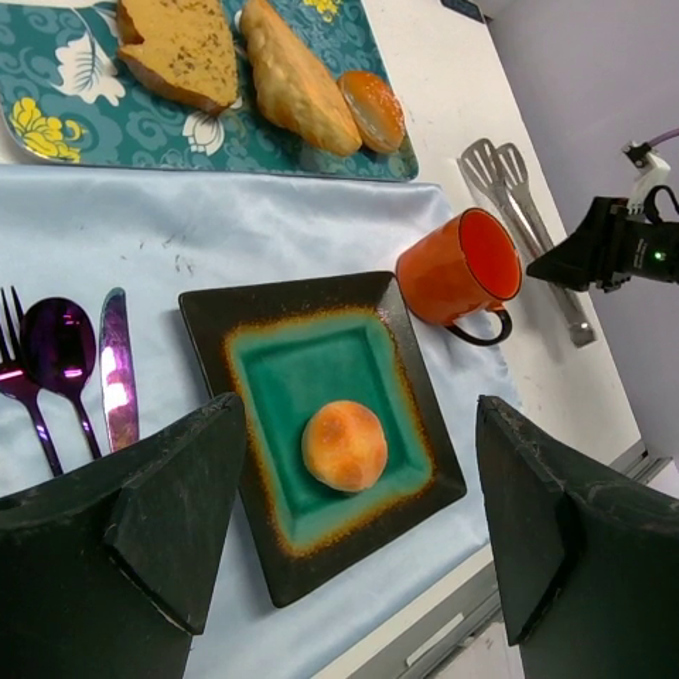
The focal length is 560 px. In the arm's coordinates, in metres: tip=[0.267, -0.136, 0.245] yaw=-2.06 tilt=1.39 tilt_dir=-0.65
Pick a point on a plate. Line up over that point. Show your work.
Plate: at (299, 345)
Spot straight below the gripper: (94, 506)
Error right in the picture ≈ 0.115 m
Error up in the picture ≈ 0.130 m
Picture right, in the arm's axes = (cos(yaw), sin(yaw)) = (cos(-2.06), sin(-2.06)) = (-0.470, -0.883)
Picture up, in the arm's axes = (-sin(yaw), cos(yaw)) = (0.883, -0.470)
Move = error right × picture right + error up × picture up = 0.115 × (-0.470, -0.883) + 0.130 × (0.883, -0.470) = (0.061, -0.163) m
Target = tip + move = (0.267, -0.136) + (0.061, -0.163) = (0.328, -0.299) m
Distance to move = √(0.061² + (-0.163)²) = 0.174 m
Lined up already (within 0.02 m)? 0.174 ≥ 0.02, so no
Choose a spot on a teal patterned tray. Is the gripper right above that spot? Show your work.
Teal patterned tray: at (72, 105)
Spot straight below the gripper: (94, 506)
Error right in the picture ≈ -0.072 m
Error up in the picture ≈ 0.247 m
Picture right, in the arm's axes = (cos(yaw), sin(yaw)) = (cos(-2.06), sin(-2.06)) = (-0.470, -0.883)
Picture up, in the arm's axes = (-sin(yaw), cos(yaw)) = (0.883, -0.470)
Move = error right × picture right + error up × picture up = -0.072 × (-0.470, -0.883) + 0.247 × (0.883, -0.470) = (0.252, -0.053) m
Target = tip + move = (0.267, -0.136) + (0.252, -0.053) = (0.519, -0.189) m
Distance to move = √(0.252² + (-0.053)²) = 0.258 m
Lined up (within 0.02 m)? 0.258 ≥ 0.02, so no
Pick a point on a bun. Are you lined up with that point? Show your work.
Bun: at (343, 442)
Spot straight below the gripper: (94, 506)
Error right in the picture ≈ 0.138 m
Error up in the picture ≈ 0.055 m
Picture right, in the arm's axes = (cos(yaw), sin(yaw)) = (cos(-2.06), sin(-2.06)) = (-0.470, -0.883)
Picture up, in the arm's axes = (-sin(yaw), cos(yaw)) = (0.883, -0.470)
Move = error right × picture right + error up × picture up = 0.138 × (-0.470, -0.883) + 0.055 × (0.883, -0.470) = (-0.016, -0.148) m
Target = tip + move = (0.267, -0.136) + (-0.016, -0.148) = (0.251, -0.284) m
Distance to move = √((-0.016)² + (-0.148)²) = 0.149 m
Lined up (within 0.02 m)? 0.149 ≥ 0.02, so no
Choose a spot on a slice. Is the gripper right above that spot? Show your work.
Slice: at (177, 48)
Spot straight below the gripper: (94, 506)
Error right in the picture ≈ -0.024 m (measured in the arm's xy plane; from this camera angle, the point appears right of the landing spot)
Error up in the picture ≈ 0.316 m
Picture right, in the arm's axes = (cos(yaw), sin(yaw)) = (cos(-2.06), sin(-2.06)) = (-0.470, -0.883)
Picture up, in the arm's axes = (-sin(yaw), cos(yaw)) = (0.883, -0.470)
Move = error right × picture right + error up × picture up = -0.024 × (-0.470, -0.883) + 0.316 × (0.883, -0.470) = (0.290, -0.127) m
Target = tip + move = (0.267, -0.136) + (0.290, -0.127) = (0.557, -0.263) m
Distance to move = √(0.290² + (-0.127)²) = 0.317 m
Lined up (within 0.02 m)? 0.317 ≥ 0.02, so no
